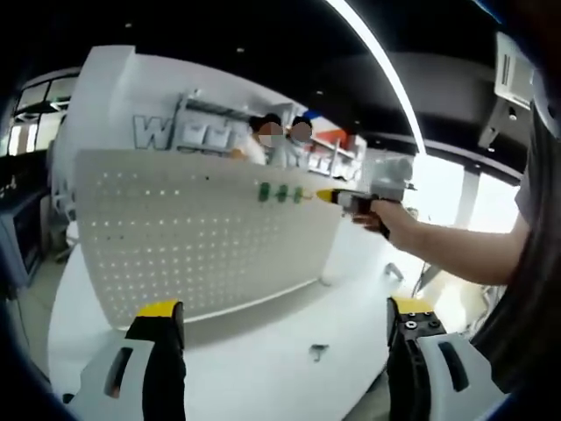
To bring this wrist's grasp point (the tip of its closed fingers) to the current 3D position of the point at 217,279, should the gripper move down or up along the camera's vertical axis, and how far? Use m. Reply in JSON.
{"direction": "down", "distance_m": 0.094}

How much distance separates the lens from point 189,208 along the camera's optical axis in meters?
0.30

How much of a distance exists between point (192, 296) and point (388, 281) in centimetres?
79.5

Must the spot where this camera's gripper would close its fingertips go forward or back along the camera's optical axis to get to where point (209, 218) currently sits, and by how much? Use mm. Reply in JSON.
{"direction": "forward", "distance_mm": 202}

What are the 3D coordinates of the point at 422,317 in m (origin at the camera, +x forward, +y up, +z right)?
(0.066, -0.055, 0.074)

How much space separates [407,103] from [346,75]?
1.07 meters

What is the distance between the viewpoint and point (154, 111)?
1813 millimetres

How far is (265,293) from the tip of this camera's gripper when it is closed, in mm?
418

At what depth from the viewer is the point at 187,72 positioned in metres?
1.85

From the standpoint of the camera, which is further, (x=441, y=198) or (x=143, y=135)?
(x=441, y=198)

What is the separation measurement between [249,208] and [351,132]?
5.07 metres

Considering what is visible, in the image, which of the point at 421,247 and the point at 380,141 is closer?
the point at 421,247

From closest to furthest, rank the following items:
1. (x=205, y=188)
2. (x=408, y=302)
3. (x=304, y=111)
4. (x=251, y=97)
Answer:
1. (x=408, y=302)
2. (x=205, y=188)
3. (x=251, y=97)
4. (x=304, y=111)

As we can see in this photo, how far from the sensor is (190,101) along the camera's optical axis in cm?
172.8

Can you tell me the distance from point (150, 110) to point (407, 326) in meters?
2.92

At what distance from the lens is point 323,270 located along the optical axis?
68.4cm

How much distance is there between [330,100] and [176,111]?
2.77 m

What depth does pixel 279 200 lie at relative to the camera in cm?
42.7

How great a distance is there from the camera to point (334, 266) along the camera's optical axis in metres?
0.81

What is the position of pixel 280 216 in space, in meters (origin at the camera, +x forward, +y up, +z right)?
(0.444, -0.004, -0.007)

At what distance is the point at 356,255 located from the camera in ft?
3.21

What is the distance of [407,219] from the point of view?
24.5 centimetres

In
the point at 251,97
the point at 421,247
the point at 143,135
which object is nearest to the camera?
the point at 421,247

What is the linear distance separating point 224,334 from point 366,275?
65.9 centimetres

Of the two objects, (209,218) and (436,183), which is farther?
(436,183)

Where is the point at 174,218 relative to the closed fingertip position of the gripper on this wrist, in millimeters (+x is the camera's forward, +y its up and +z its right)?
(158, 43, -183)

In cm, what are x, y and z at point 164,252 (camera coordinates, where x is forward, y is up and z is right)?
(28.2, -6.8, -21.4)
